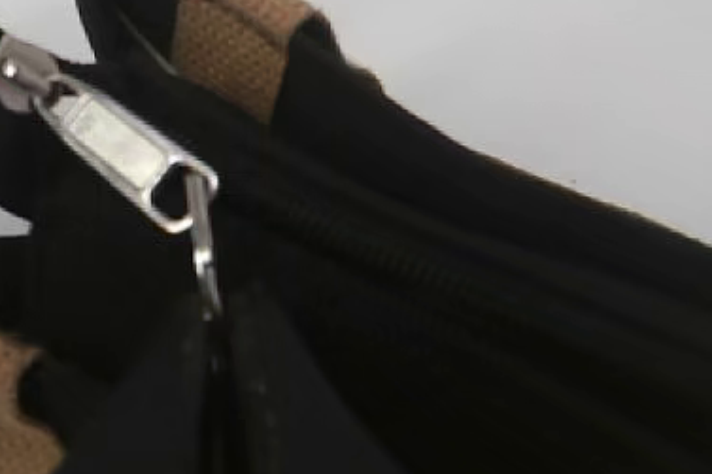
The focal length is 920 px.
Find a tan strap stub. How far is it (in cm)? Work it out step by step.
Position in the image: (235, 25)
Opposite edges: (179, 0), (285, 62)
Size in the image = √((285 - 179)² + (62 - 0)²) = 123 px
Actual size ≈ 2.6 cm
Depth = focal length × actual size / size in the image = 920 × 2.6 / 123 = 19.4 cm
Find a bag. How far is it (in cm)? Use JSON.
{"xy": [314, 386], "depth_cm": 9.4}
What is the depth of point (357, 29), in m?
0.371
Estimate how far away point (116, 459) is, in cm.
8.1
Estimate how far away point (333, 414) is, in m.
0.089
